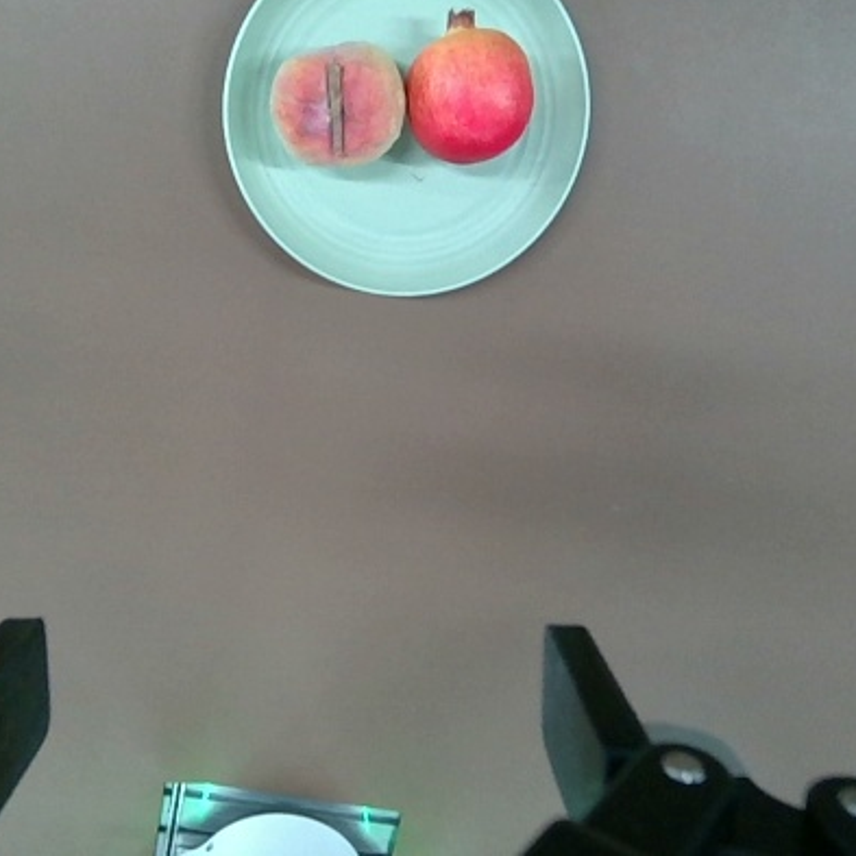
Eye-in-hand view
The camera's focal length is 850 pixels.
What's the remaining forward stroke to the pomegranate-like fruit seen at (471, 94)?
Roughly 32.6 cm
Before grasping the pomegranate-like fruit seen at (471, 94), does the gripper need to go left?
Nope
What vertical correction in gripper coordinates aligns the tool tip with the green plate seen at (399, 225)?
Up: 8.7 cm
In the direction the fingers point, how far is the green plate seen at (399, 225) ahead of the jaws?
Roughly 40.4 cm
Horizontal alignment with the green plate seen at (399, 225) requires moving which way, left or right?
Right
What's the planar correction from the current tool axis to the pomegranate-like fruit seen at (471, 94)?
Right: 7.7 cm; up: 15.8 cm
